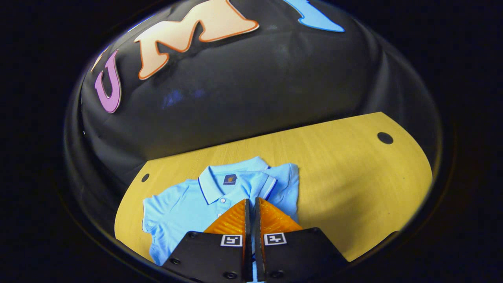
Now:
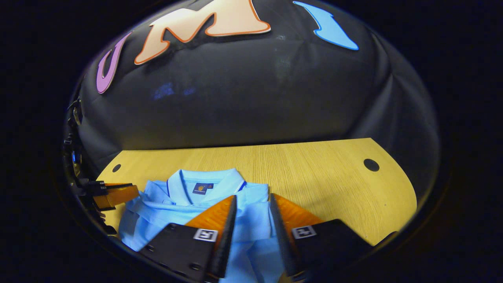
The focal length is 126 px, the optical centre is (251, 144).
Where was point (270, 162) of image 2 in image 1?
[289, 147]
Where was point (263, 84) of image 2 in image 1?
[267, 76]
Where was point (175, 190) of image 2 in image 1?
[207, 185]
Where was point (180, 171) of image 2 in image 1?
[209, 167]
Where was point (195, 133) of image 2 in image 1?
[215, 131]
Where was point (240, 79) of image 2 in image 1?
[245, 76]
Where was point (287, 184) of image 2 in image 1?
[307, 164]
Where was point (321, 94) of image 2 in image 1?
[323, 77]
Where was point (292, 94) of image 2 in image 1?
[296, 81]
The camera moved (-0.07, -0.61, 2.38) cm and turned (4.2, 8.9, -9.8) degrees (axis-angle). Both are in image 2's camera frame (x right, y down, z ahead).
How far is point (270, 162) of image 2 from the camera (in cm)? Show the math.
Match in image 1: (289, 147)
Lens distortion: small
Without the rotation = (289, 147) rotated by (-4.2, -8.9, 9.8) degrees = (267, 161)
Shift in x = 267 - 270 = -3 px, too small to triangulate
Estimated depth ~ 27.1 cm
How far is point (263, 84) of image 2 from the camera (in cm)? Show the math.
Match in image 1: (267, 76)
Lens distortion: too large to triangulate
Estimated depth ~ 23.9 cm
